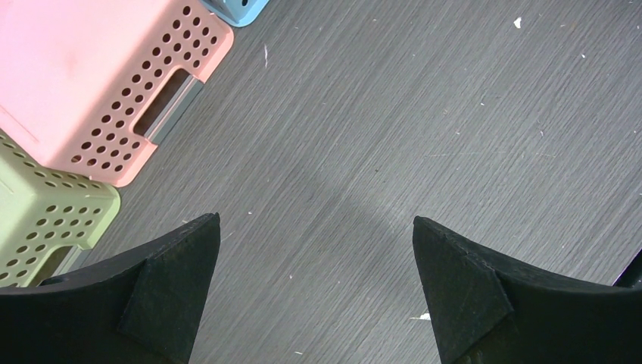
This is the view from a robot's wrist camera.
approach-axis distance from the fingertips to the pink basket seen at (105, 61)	16.6 cm.
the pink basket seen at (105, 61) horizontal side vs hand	Left.
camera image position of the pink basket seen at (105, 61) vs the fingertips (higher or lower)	Higher.
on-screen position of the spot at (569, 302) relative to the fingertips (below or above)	Below.
